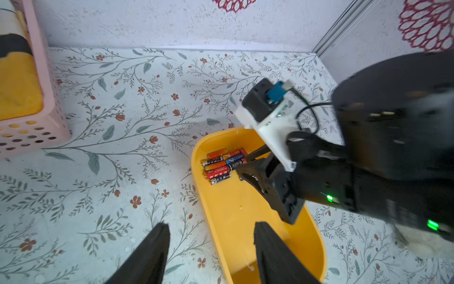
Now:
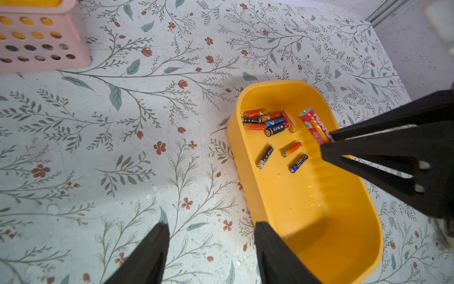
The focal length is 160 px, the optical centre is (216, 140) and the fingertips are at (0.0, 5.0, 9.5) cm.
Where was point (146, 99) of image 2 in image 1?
[121, 160]
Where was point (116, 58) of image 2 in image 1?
[93, 128]
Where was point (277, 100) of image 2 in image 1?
[235, 141]
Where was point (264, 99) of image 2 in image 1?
[223, 143]
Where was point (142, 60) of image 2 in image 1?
[116, 125]
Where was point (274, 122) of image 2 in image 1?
[234, 159]
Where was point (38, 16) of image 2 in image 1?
[24, 121]
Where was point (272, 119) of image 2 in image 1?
[232, 156]
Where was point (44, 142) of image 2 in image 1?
[30, 216]
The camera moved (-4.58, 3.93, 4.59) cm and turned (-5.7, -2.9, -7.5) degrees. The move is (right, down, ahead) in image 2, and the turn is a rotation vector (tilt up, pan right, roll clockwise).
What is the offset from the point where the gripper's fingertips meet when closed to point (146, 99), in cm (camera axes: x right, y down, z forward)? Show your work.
Match in image 1: (121, 160)
Lens distortion: small, but non-square pixels can throw off triangulation
Estimated depth ~ 23.2 cm
Right of the camera ~ -10.2 cm
Down from the camera ~ -5.5 cm
From the fingertips = (right, down, depth) - fingertips = (-10.2, -5.5, 23.2) - (0.0, 5.0, 9.5) = (-10.2, -10.5, 13.7) cm
If I closed now, would that point be between the fingertips? no
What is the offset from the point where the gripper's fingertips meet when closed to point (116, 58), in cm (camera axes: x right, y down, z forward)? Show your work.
Match in image 1: (93, 128)
Lens distortion: small, but non-square pixels can throw off triangulation
Estimated depth ~ 23.6 cm
Right of the camera ~ -14.8 cm
Down from the camera ~ -11.4 cm
From the fingertips = (right, down, depth) - fingertips = (-14.8, -11.4, 23.6) - (0.0, 5.0, 9.5) = (-14.8, -16.4, 14.1) cm
If I closed now, would that point be between the fingertips? no
